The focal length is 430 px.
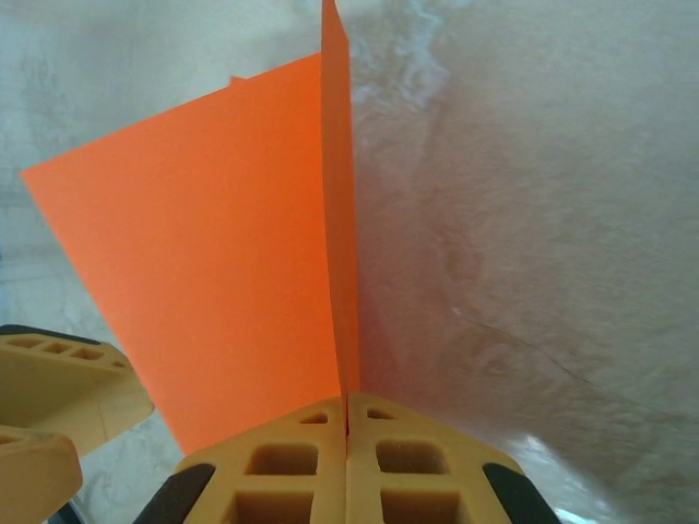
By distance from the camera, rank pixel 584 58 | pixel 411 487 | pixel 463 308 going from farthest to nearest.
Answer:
pixel 463 308, pixel 584 58, pixel 411 487

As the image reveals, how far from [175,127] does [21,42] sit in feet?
1.17

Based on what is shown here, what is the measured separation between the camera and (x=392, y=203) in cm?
11.3

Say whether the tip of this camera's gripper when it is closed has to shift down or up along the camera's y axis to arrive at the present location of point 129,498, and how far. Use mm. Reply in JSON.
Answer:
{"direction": "down", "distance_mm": 120}

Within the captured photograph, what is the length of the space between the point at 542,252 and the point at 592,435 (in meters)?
0.04

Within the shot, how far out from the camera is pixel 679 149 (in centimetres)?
7.2

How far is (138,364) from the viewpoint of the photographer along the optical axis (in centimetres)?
12.5

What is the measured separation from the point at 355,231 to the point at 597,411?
0.222 feet

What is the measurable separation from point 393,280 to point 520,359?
1.46 inches

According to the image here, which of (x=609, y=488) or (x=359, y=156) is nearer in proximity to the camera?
(x=609, y=488)

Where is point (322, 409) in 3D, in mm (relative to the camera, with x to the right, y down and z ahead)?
(-5, 29, 82)

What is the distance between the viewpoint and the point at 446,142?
0.10 metres

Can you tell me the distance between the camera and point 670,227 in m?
0.07

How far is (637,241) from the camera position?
77mm

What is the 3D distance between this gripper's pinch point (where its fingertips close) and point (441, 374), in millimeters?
27

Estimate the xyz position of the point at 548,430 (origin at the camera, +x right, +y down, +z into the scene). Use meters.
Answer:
(0.043, 0.037, 0.091)

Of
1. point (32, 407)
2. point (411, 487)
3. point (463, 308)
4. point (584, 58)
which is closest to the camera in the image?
point (411, 487)

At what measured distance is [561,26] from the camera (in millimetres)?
82

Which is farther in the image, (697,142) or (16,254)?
(16,254)

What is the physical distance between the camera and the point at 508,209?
0.304ft

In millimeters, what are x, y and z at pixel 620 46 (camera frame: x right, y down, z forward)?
(49, -38, 76)

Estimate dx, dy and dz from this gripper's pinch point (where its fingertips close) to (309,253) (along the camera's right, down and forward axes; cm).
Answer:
(-0.9, -3.5, 0.4)

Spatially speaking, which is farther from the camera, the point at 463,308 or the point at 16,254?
the point at 16,254

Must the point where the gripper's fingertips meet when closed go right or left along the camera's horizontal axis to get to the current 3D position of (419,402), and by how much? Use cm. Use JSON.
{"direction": "right", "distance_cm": 1.9}

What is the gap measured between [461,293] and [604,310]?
0.03 m

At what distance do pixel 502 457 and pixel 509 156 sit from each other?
5.9 centimetres

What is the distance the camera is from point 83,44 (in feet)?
0.82
